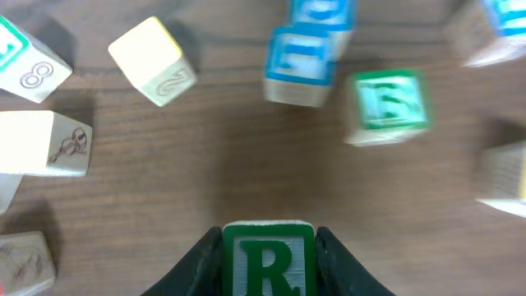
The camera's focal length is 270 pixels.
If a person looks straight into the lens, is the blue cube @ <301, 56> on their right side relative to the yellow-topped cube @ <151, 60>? no
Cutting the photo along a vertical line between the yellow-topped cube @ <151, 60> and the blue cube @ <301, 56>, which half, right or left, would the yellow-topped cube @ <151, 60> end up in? left
